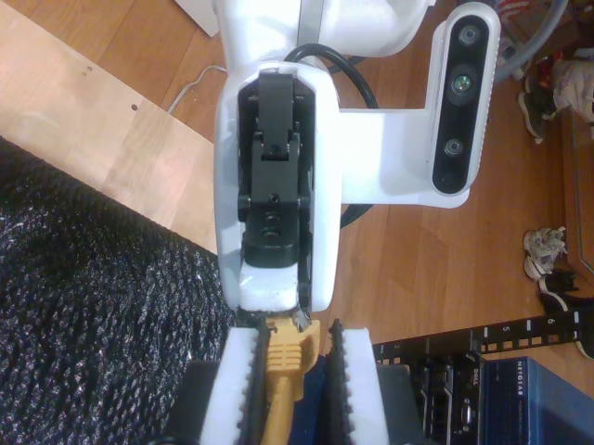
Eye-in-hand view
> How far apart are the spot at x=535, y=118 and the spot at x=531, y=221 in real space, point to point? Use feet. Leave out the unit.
2.3
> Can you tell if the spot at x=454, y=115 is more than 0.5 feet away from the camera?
Yes.
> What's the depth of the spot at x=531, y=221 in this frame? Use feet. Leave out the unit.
9.6
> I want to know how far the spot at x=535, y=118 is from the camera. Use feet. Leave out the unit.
10.7
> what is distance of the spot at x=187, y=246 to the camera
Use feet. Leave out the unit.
1.8
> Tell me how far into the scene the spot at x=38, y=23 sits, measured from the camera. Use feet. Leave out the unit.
4.7
